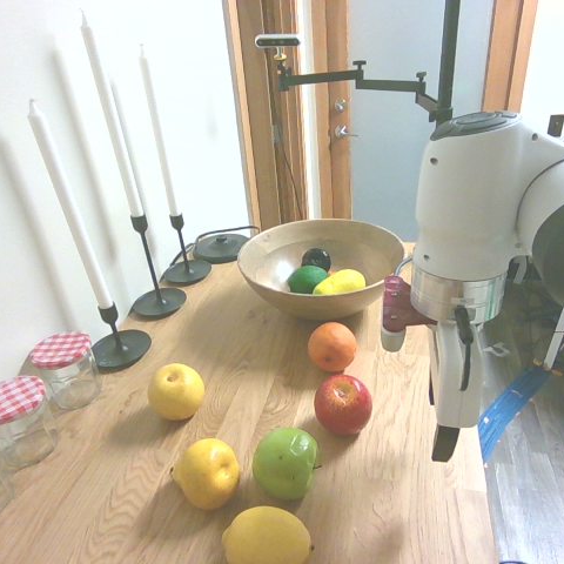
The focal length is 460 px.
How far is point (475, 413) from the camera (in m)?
0.400
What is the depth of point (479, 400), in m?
0.394
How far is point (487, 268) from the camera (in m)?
0.401
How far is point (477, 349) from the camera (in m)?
0.395
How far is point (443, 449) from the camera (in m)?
0.492
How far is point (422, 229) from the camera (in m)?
0.415
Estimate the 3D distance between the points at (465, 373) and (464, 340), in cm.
2.7
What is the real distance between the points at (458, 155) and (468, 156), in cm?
0.7
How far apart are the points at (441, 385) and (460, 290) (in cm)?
8.5
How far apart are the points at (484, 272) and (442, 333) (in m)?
0.066
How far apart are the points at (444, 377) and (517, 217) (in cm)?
15.1
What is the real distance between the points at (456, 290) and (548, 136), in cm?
14.4
